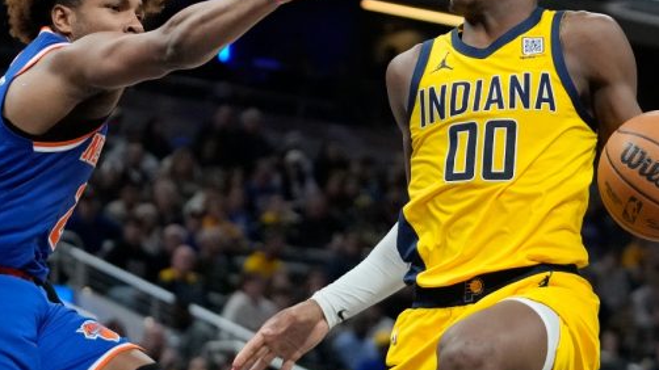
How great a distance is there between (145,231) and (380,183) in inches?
200

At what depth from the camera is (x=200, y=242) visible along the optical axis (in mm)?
14192

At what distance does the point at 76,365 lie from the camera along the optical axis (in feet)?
16.6

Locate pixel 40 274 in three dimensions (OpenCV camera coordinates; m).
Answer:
(-0.94, 0.29, 5.30)

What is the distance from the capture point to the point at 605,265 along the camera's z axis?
18.2 m

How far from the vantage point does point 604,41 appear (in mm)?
5395

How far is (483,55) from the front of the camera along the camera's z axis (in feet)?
18.3

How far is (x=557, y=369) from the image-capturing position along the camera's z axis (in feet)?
16.7

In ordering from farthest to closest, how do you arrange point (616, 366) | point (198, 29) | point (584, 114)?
point (616, 366), point (584, 114), point (198, 29)

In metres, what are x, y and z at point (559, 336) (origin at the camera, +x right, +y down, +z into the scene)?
(0.72, 0.47, 5.09)

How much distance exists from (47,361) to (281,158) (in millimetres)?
12744

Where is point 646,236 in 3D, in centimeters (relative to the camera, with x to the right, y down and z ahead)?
(104, 17, 531)

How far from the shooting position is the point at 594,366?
17.5ft

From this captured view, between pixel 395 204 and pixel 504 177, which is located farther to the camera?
pixel 395 204

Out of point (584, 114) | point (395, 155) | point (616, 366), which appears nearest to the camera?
point (584, 114)

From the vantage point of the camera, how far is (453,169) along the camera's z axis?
5.46 m

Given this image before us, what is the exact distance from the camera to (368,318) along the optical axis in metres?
13.8

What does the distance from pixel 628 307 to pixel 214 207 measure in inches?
192

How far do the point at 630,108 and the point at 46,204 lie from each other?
1.92 meters

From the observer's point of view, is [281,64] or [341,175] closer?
[341,175]

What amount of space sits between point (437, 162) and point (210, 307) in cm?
816

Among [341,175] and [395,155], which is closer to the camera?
[341,175]

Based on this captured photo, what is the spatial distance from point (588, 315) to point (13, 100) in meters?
1.96
